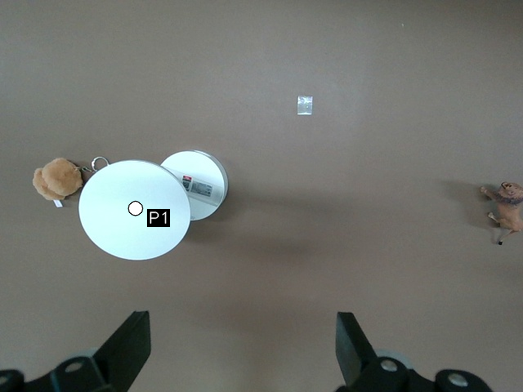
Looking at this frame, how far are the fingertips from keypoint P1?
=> about 23.2cm
